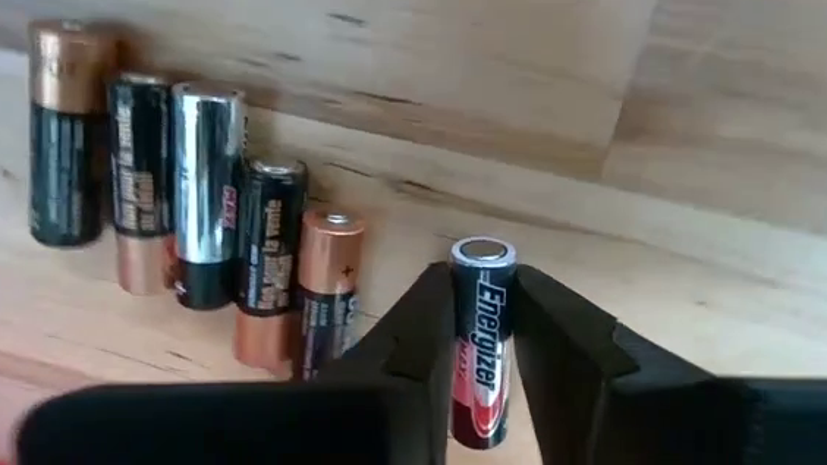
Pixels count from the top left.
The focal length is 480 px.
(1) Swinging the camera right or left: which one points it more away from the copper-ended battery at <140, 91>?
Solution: right
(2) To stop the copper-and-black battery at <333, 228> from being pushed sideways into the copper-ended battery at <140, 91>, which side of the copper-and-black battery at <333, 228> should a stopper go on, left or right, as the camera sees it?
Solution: left
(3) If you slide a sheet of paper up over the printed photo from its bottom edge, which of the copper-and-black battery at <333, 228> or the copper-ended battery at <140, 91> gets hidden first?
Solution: the copper-and-black battery
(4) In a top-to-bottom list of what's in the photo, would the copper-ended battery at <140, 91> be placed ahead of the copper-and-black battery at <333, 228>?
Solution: yes
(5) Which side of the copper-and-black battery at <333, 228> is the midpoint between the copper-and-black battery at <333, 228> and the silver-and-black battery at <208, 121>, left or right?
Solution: left
